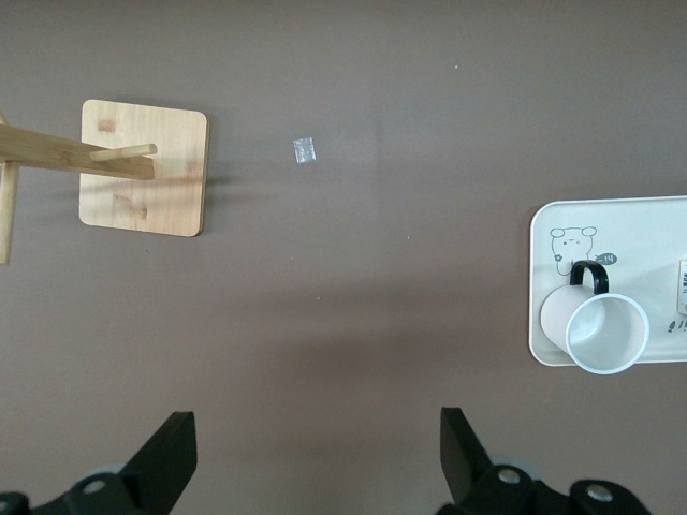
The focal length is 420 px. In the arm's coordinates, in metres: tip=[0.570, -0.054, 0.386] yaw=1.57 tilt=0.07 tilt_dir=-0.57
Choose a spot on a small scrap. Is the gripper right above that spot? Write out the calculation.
Small scrap: pixel (305, 150)
Spot straight below the gripper: (350, 265)
Error right in the image ≈ -0.055 m
Error up in the image ≈ 0.149 m
Image right, in the arm's axes = (cos(yaw), sin(yaw)) = (cos(1.57), sin(1.57)) = (0.001, 1.000)
Image up, in the arm's axes = (-sin(yaw), cos(yaw)) = (-1.000, 0.001)
Move = error right * image right + error up * image up = -0.055 * (0.001, 1.000) + 0.149 * (-1.000, 0.001) = (-0.149, -0.055) m
Target = tip + move = (0.570, -0.054) + (-0.149, -0.055) = (0.421, -0.109) m
Distance to move = sqrt((-0.149)^2 + (-0.055)^2) = 0.159 m
Lined up (within 0.02 m)? 0.159 >= 0.02, so no
